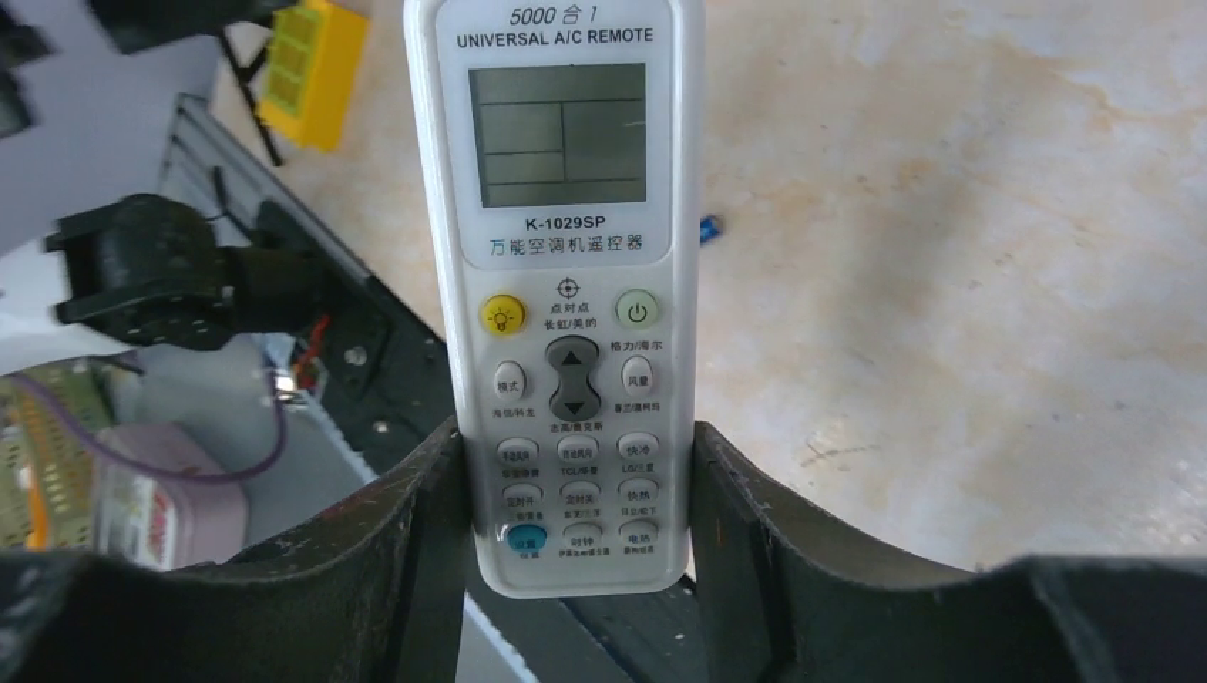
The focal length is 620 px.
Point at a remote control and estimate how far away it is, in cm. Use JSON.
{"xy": [560, 84], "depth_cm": 9.8}
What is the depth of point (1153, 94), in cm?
20.1
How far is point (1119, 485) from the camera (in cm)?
20.9
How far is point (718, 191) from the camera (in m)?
0.289
